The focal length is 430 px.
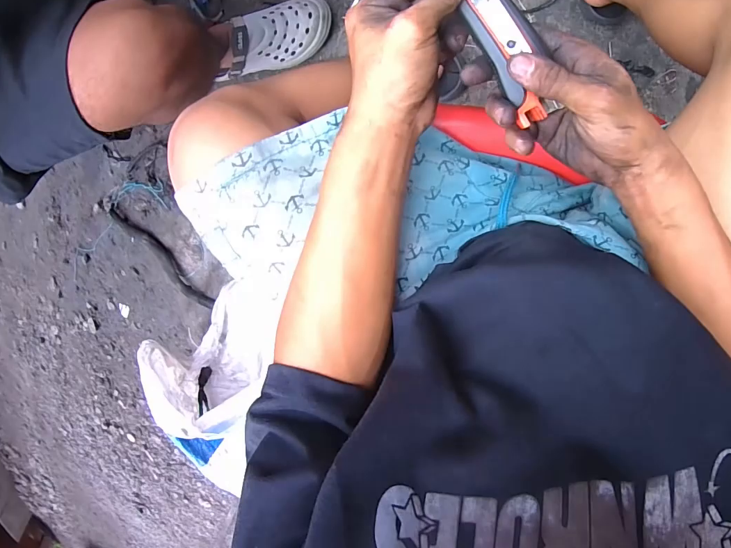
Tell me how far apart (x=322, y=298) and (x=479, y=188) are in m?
0.165

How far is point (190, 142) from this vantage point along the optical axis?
306 mm

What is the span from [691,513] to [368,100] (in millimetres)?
289

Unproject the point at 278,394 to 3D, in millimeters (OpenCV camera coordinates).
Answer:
(-63, 80, 283)

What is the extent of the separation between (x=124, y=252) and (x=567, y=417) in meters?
1.230

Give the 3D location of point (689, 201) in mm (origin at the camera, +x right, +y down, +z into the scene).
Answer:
(194, -52, 206)

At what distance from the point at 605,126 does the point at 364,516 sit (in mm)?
245

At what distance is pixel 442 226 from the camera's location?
1.100 feet

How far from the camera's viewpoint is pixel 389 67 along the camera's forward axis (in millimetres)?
219

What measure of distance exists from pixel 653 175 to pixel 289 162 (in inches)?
9.81

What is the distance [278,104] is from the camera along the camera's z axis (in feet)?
1.172

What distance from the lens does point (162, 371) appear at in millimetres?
858

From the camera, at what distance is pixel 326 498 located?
194mm

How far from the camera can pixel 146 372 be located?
82.3cm

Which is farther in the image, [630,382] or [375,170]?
[375,170]

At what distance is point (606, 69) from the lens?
201 millimetres

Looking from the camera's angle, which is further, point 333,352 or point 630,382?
point 333,352

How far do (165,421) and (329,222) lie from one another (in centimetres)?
74.6

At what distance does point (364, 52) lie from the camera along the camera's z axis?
227 millimetres

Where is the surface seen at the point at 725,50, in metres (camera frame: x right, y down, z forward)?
(0.265, -0.198, 0.218)
